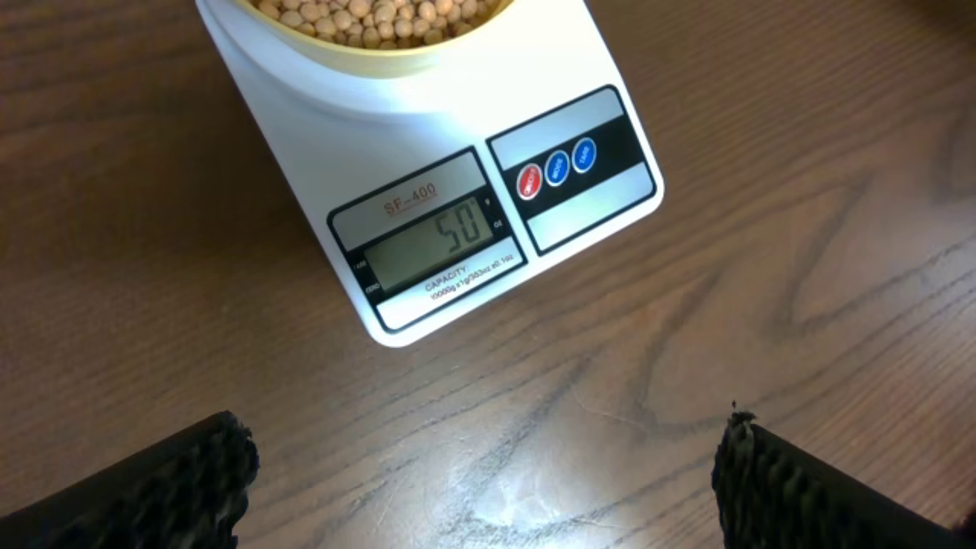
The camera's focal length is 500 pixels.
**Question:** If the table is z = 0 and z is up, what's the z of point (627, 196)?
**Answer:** approximately 16 millimetres

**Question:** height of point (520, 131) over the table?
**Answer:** approximately 22 millimetres

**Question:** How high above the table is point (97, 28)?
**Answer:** approximately 0 millimetres

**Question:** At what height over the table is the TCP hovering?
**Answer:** approximately 127 millimetres

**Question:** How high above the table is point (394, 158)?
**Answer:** approximately 23 millimetres

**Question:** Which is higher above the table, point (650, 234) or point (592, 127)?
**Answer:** point (592, 127)

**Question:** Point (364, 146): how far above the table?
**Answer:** approximately 24 millimetres

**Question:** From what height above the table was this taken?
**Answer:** approximately 223 millimetres

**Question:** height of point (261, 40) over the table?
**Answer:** approximately 36 millimetres

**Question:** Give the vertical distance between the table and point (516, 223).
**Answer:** approximately 17 millimetres

